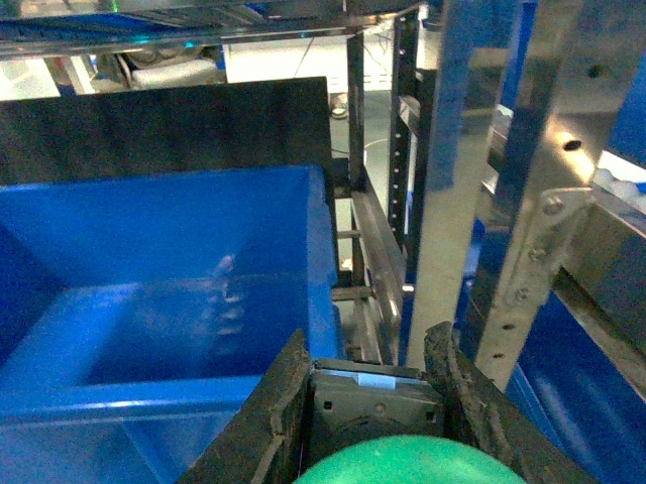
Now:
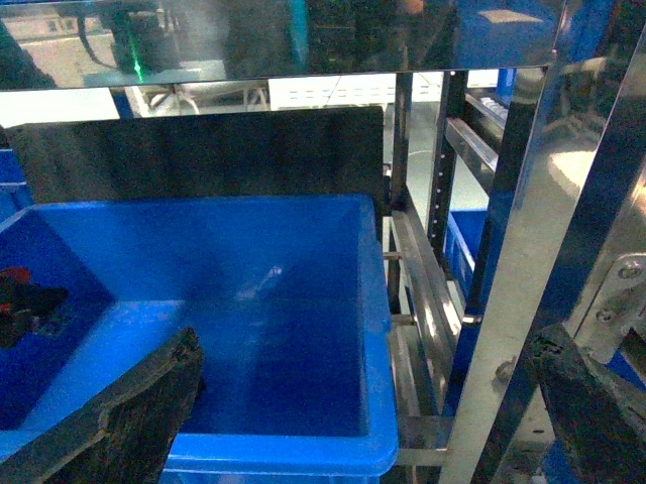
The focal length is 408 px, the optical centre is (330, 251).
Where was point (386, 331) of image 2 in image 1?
[329, 283]
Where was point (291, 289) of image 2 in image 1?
[248, 265]
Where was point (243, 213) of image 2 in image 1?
[194, 188]
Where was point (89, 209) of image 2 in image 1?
[31, 191]
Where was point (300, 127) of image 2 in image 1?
[245, 99]
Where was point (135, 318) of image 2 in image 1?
[89, 303]
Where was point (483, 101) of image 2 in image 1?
hidden
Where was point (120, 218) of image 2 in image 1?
[66, 200]
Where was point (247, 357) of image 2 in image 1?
[205, 332]
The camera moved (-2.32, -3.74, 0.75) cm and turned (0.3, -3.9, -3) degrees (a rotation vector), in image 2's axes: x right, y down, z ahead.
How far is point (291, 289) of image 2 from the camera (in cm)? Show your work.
Same point in image 1: (248, 265)
Lens distortion: small
With the camera's turn undone = (248, 265) rotated by (-0.3, 3.9, 3) degrees = (276, 263)
Parallax in y = 263 - 289 = -26 px
Pixels from centre = 263 - 251 = 12 px
Depth = (focal length * move down - pixels from centre * move ahead) / parallax = (408 * (-3.74) - 12 * 0.75) / (-26) = (-1525.92 - 9) / (-26) = -1534.92 / (-26) = 59.0 cm
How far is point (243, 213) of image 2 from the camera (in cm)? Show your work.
Same point in image 1: (194, 188)
Lens distortion: small
With the camera's turn undone = (194, 188) rotated by (-0.3, 3.9, 3) degrees = (228, 185)
Parallax in y = 185 - 213 = -28 px
Pixels from centre = 185 - 251 = -66 px
Depth = (focal length * move down - pixels from centre * move ahead) / parallax = (408 * (-3.74) - (-66) * 0.75) / (-28) = (-1525.92 - (-49.5)) / (-28) = -1476.42 / (-28) = 52.7 cm
